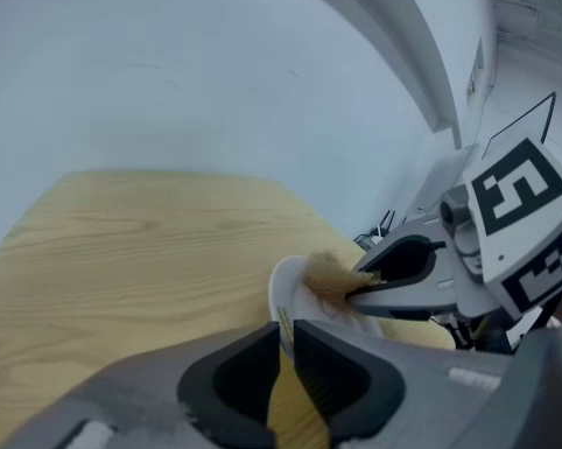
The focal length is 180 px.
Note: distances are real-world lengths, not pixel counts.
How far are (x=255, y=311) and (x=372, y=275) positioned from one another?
0.120m

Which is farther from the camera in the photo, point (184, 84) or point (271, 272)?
point (184, 84)

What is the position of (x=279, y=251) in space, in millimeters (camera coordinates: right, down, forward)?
(-2, 39, 251)

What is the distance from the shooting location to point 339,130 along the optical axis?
1.969ft

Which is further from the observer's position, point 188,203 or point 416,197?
point 416,197

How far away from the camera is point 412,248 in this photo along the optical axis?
14.5cm

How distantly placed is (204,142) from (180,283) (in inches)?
14.85

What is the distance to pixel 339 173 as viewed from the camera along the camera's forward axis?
737mm

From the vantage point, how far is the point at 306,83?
1.438 ft

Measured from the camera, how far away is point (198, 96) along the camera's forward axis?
335 millimetres

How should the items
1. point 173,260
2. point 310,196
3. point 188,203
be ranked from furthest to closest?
point 310,196 > point 188,203 > point 173,260

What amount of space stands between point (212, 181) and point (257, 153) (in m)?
0.175

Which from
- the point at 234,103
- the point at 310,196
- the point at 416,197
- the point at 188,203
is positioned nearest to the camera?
the point at 188,203

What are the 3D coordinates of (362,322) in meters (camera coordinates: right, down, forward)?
(0.083, 0.100, 0.156)

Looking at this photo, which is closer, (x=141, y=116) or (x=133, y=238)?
(x=133, y=238)

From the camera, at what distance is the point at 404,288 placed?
11.9 cm

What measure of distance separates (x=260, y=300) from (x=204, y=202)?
21.4 cm

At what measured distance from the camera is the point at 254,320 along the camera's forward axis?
0.500ft

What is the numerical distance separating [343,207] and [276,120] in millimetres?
584

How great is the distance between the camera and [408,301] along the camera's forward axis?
11.0 centimetres

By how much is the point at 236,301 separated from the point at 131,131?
0.428 m

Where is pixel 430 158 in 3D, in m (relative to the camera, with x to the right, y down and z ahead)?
(1.123, -0.508, 1.047)

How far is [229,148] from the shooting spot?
45.0 centimetres
